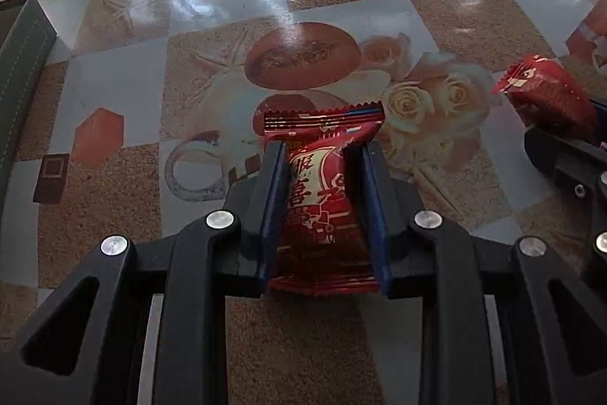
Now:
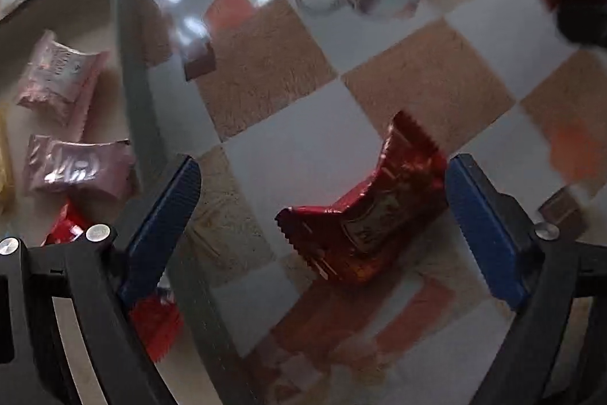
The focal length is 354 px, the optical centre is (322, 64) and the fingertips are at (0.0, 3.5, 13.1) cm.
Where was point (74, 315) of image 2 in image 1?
out of view
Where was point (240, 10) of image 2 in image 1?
[108, 142]
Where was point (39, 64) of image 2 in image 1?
out of view
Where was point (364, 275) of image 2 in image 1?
out of view
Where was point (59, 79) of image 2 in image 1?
out of view
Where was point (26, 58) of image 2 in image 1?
out of view
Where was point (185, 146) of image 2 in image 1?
[11, 272]
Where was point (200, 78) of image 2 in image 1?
[43, 206]
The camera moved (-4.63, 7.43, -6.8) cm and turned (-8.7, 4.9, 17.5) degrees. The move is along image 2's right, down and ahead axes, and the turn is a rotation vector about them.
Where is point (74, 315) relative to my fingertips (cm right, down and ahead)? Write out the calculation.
In image 1: out of view, so can't triangulate
Estimated depth ≈ 11.3 cm
Right of the camera ≈ -12.9 cm
Down from the camera ≈ 13.0 cm
From the fingertips = (right, down, depth) - fingertips = (-12.9, 13.0, 11.3) - (0.0, 3.5, 13.1) = (-12.9, 9.5, -1.8) cm
Between the fingers? no
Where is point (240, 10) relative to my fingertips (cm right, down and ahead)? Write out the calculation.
In image 1: (108, 142)
Lens distortion: too large to triangulate
Estimated depth ≈ 19.9 cm
Right of the camera = (x - centre x) × depth / focal length = (240 - 322) × 19.9 / 354 = -4.6 cm
Down from the camera = (y - centre y) × depth / focal length = (10 - 64) × 19.9 / 354 = -3.0 cm
From the fingertips = (right, down, depth) - fingertips = (-4.6, -3.0, 19.9) - (0.0, 3.5, 13.1) = (-4.6, -6.5, 6.8) cm
Between the fingers? no
